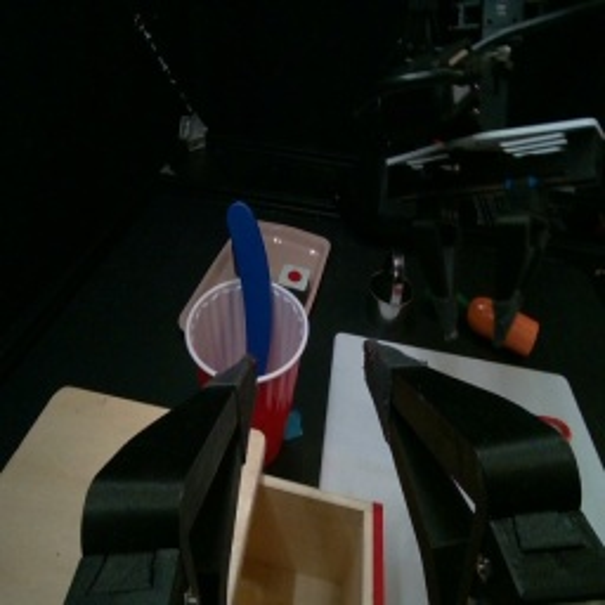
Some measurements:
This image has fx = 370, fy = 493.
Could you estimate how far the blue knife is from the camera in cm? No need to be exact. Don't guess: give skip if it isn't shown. ~29 centimetres.
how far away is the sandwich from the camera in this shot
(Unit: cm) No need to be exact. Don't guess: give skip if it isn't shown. skip
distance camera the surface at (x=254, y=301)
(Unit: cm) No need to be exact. ~29 centimetres.
